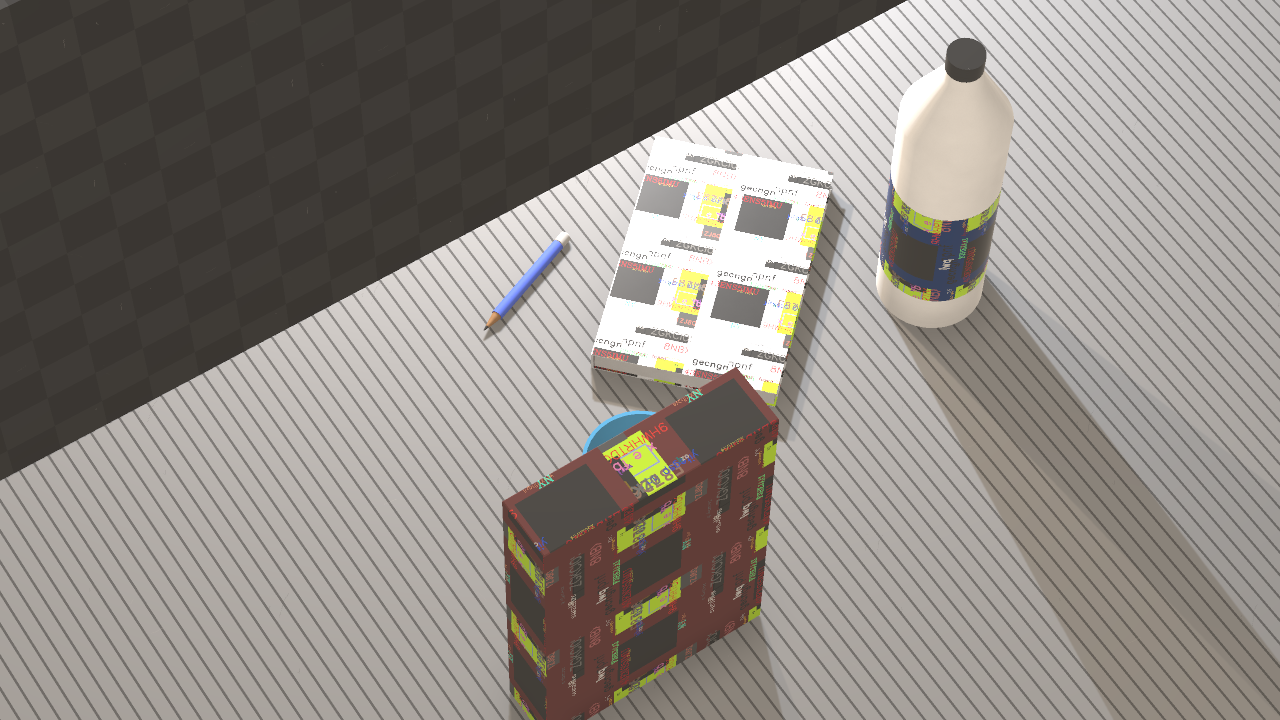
Which one is more in the foreground, the book @ (712, 268) or the point at (610, 524)?
a: the book @ (712, 268)
b: the point at (610, 524)
-> b
What's the depth to the box @ (639, 551)?
a: 4.6 metres
b: 2.3 metres
c: 8.9 metres
-> b
From where this photo was taken, how far away is the bottle @ (944, 190)?
a: 2.5 metres
b: 15.9 metres
c: 4.7 metres
d: 8.6 metres
-> a
please estimate depth for the point at (710, 171)
a: 2.8 metres
b: 0.3 metres
c: 1.3 metres
d: 0.6 metres
-> a
Find the distance between the pen @ (528, 278) and the camera.
a: 2.7 metres
b: 5.3 metres
-> a
How far is the pen @ (528, 278) located from the box @ (639, 551)?
a: 0.2 metres
b: 0.4 metres
c: 1.5 metres
d: 0.8 metres
-> b
